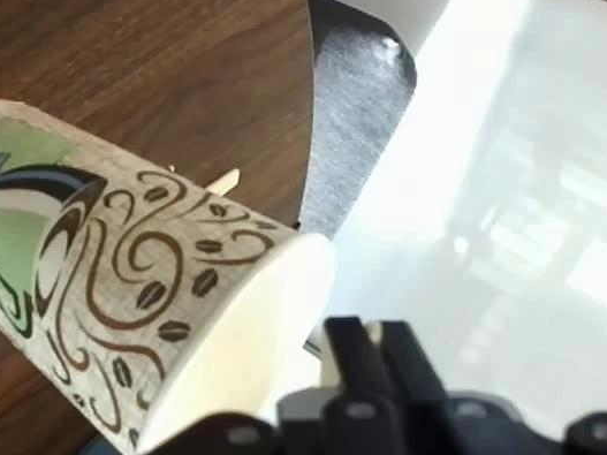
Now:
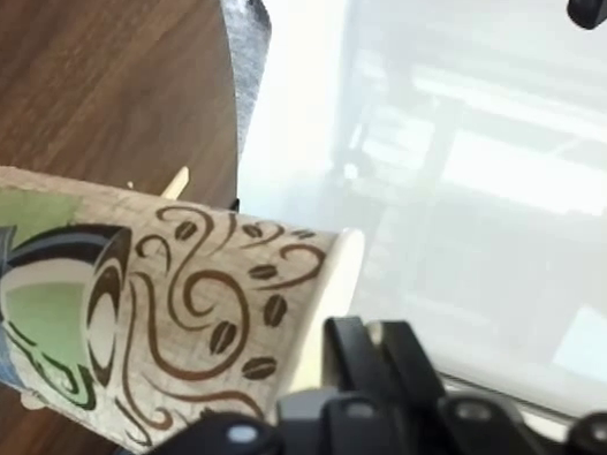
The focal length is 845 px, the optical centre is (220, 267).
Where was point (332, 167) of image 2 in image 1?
[443, 237]
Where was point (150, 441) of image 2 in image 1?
[70, 382]
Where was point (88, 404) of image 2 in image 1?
[26, 332]
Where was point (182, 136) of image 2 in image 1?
[242, 139]
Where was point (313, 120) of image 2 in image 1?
[437, 186]
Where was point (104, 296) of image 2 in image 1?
[61, 233]
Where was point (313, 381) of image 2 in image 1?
[222, 360]
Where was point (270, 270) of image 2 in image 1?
[215, 246]
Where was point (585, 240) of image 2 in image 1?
out of view
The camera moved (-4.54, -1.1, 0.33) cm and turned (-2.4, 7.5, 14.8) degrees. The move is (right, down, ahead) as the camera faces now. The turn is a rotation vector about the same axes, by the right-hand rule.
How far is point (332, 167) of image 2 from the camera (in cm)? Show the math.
In image 1: (443, 237)
Lens distortion: small
Corrected for the turn = (443, 237) rotated by (2.4, -7.5, -14.8) degrees = (311, 162)
Disparity in x = 311 − 332 = -21 px
Pixels from centre = 311 − 220 = 91 px
Depth = (focal length × move right − pixels from centre × move ahead) ÷ disparity = (845 × (-4.54) − 91 × 0.33) ÷ (-21) = (-3836.3 − 30.03) ÷ (-21) = -3866.33 ÷ (-21) = 184.1 cm
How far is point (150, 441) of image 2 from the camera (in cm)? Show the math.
In image 1: (70, 382)
Lens distortion: small
Corrected for the turn = (70, 382) rotated by (2.4, -7.5, -14.8) degrees = (-14, 399)
Disparity in x = -14 − 150 = -164 px
Pixels from centre = -14 − 220 = -234 px
Depth = (focal length × move right − pixels from centre × move ahead) ÷ disparity = (845 × (-4.54) − (-234) × 0.33) ÷ (-164) = (-3836.3 − (-77.22)) ÷ (-164) = -3759.08 ÷ (-164) = 22.9 cm
